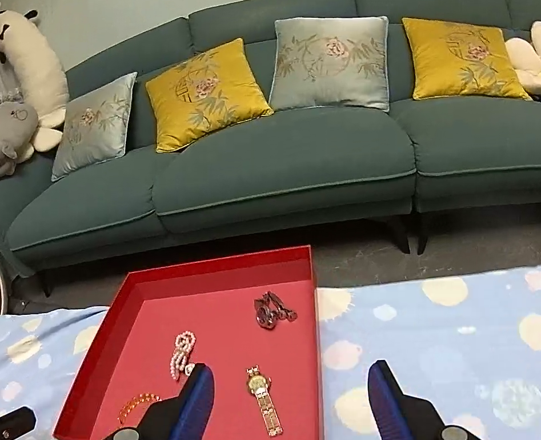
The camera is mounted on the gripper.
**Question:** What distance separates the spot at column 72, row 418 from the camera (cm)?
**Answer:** around 25.9 centimetres

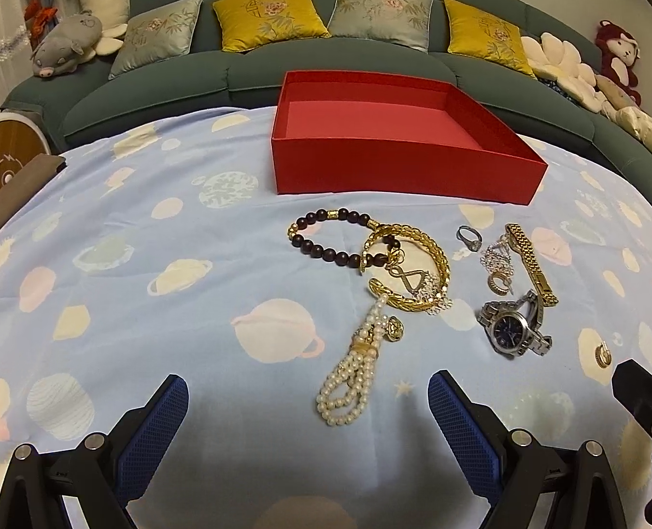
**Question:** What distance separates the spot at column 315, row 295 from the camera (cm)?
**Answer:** around 16.9 centimetres

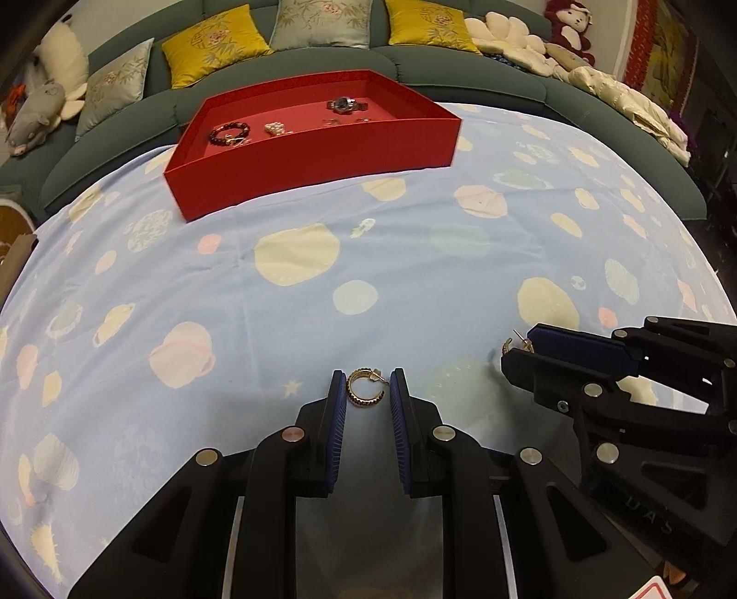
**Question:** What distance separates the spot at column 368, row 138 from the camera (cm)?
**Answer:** around 18.7 centimetres

